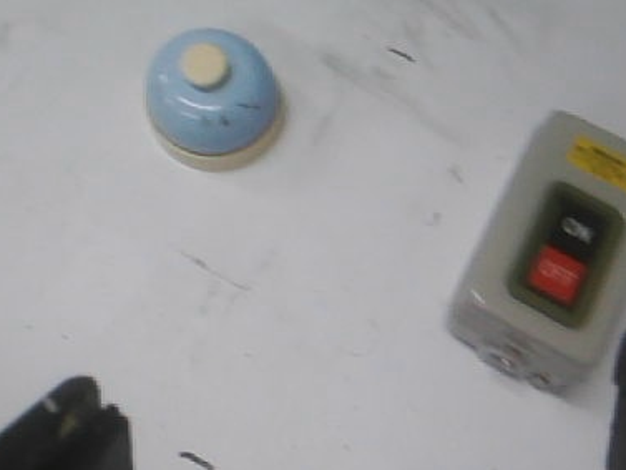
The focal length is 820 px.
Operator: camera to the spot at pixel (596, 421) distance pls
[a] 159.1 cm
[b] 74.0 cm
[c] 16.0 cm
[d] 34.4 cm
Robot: d
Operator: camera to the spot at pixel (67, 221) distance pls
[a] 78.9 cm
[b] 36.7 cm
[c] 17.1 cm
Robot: b
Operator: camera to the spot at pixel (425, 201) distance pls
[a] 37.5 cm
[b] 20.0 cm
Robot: a
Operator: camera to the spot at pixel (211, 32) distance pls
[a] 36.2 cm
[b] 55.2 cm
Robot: a
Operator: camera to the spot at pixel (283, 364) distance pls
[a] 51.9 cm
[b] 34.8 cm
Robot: b
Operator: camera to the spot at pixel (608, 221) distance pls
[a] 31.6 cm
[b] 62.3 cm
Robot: a
